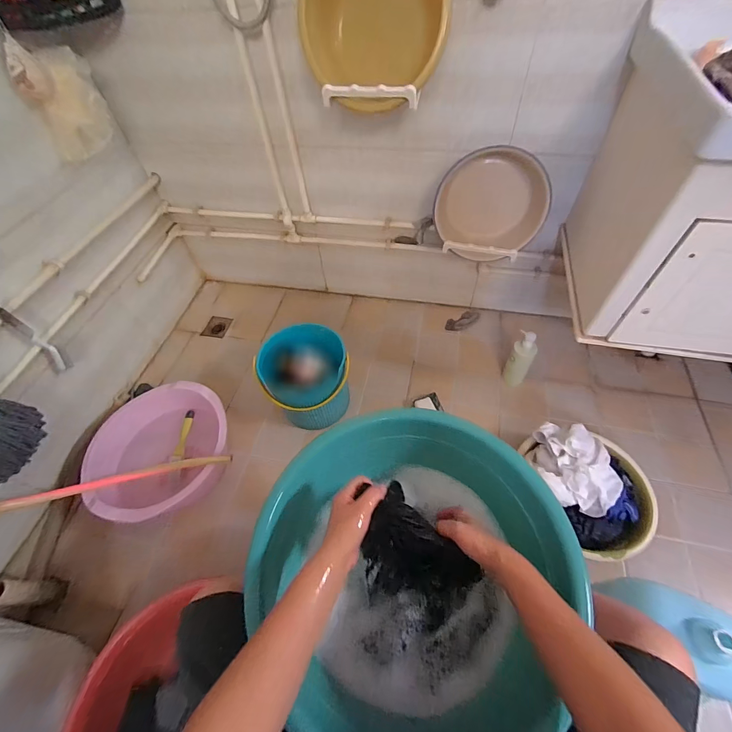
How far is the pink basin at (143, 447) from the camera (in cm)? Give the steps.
Opposite edges: (85, 451), (225, 451)
Actual span ≈ 40.8 cm
Span in the image = 225 - 85 = 140 px
Focal length ≈ 350 px
Depth = focal length × actual span / span in the image = 350 × 40.8 / 140 = 102.0 cm
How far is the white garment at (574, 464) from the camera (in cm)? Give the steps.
Opposite edges: (541, 424), (608, 512)
Actual span ≈ 26.6 cm
Span in the image = √((608 - 541)² + (512 - 424)²) = 111 px
Depth = focal length × actual span / span in the image = 350 × 26.6 / 111 = 83.9 cm
